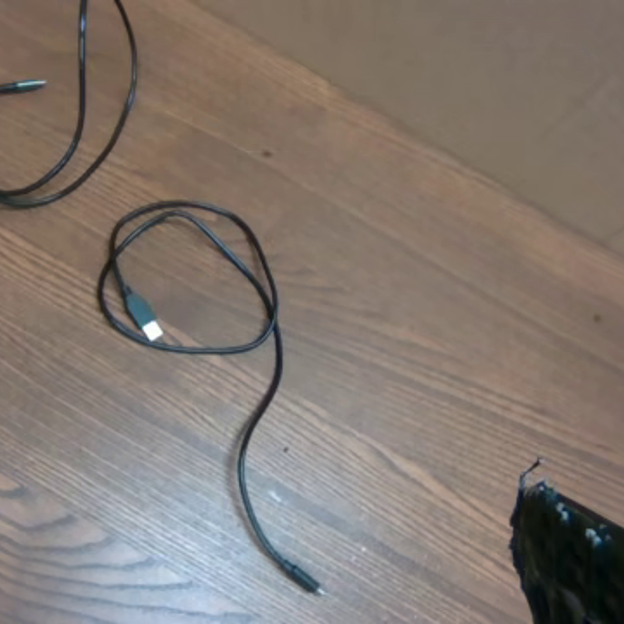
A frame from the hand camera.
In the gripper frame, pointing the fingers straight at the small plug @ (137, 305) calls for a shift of 3.6 inches to the left and 4.9 inches down.
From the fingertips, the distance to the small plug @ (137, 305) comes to 14.7 inches.
